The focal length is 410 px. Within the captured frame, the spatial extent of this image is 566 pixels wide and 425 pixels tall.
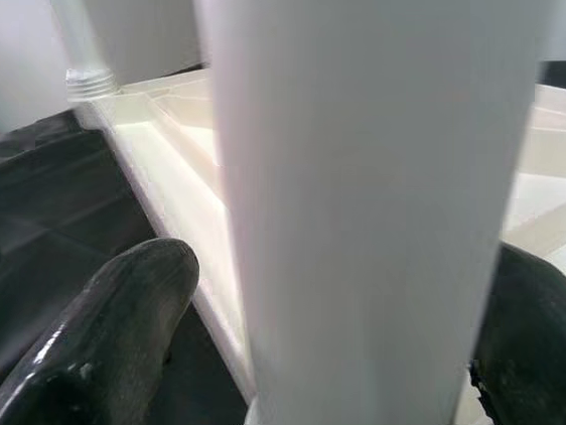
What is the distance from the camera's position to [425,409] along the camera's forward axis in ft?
0.213

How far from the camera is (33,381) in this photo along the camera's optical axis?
0.175 ft

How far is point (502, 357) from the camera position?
0.220 ft

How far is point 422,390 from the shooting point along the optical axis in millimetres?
63

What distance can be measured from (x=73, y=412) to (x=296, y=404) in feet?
0.109

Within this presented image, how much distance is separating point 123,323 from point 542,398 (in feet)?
0.213

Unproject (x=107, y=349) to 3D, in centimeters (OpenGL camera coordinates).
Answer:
(-2.6, -2.0, -5.9)

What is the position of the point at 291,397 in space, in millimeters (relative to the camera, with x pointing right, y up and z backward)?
(1, -30, -66)

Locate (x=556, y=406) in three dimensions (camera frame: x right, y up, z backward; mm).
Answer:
(40, -28, -59)

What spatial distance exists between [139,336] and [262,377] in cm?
2.3

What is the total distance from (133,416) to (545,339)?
64 millimetres

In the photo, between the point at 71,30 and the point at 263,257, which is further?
the point at 71,30

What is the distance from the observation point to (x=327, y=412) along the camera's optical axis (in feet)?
0.206

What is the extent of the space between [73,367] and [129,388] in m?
0.011

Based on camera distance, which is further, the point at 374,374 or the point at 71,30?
the point at 71,30

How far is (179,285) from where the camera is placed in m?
0.082

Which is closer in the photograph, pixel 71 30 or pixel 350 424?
pixel 350 424

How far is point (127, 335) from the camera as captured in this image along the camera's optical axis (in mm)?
64

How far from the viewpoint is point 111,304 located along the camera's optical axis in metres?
0.063

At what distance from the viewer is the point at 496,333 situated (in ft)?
0.223
